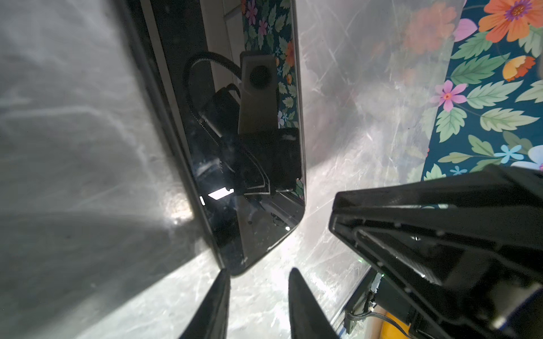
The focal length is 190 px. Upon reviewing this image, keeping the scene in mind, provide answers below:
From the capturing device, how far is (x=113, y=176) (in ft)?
0.236

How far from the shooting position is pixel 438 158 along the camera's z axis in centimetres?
48.5

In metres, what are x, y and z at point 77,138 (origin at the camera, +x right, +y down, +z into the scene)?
(-0.061, -0.010, 0.063)

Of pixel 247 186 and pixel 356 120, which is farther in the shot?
pixel 356 120

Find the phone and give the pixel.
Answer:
(235, 117)

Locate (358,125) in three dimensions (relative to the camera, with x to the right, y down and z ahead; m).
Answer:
(0.099, -0.044, 0.191)

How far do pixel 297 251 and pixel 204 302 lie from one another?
0.119m

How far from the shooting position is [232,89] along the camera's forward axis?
0.301 feet

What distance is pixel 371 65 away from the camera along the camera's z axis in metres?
0.178

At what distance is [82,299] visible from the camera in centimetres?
7.5

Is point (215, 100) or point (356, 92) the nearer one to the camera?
point (215, 100)

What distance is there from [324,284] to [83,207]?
0.248 metres

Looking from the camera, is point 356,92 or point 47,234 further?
point 356,92

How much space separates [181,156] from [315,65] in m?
0.104

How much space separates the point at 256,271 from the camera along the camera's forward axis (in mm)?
142

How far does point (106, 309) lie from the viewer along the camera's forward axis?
0.082 m

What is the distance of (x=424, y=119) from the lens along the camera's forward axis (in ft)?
1.184

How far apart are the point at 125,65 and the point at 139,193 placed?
0.045m
